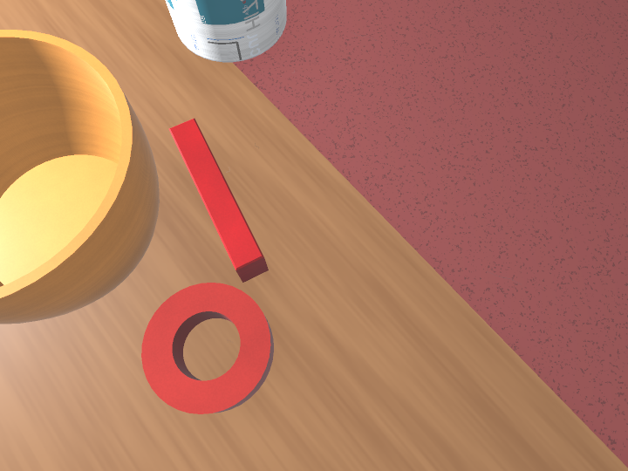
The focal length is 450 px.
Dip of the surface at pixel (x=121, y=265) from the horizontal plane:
80°
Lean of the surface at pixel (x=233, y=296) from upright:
90°
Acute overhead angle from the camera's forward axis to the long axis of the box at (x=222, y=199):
27°
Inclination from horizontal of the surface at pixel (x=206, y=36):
90°
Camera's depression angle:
70°
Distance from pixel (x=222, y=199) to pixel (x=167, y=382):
0.09 m
